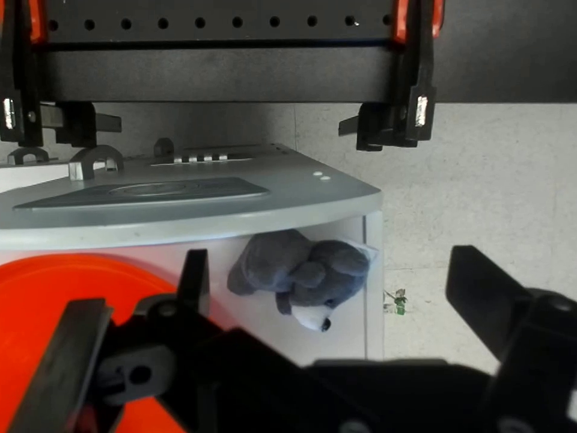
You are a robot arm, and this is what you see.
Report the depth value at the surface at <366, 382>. 9.2 centimeters
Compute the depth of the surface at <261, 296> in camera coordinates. 23.3 centimeters
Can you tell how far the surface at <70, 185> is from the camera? 32.6 centimeters
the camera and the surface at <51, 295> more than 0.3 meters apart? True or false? False
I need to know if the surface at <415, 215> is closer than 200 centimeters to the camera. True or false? True
